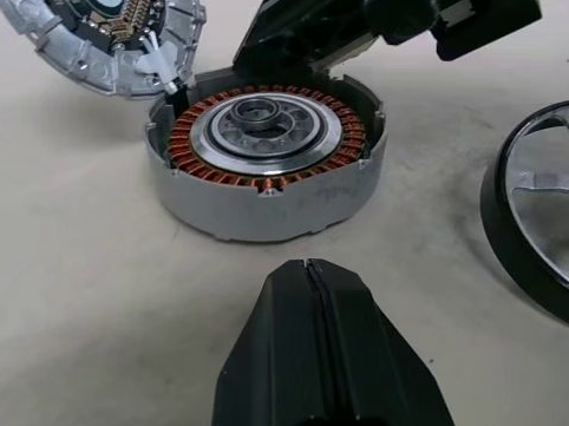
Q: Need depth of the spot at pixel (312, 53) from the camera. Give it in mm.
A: 166
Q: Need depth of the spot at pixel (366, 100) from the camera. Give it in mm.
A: 193
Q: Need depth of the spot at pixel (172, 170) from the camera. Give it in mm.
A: 162
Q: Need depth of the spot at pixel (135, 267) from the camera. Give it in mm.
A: 163
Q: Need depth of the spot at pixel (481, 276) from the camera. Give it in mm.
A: 161
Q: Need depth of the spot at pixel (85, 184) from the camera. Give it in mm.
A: 200
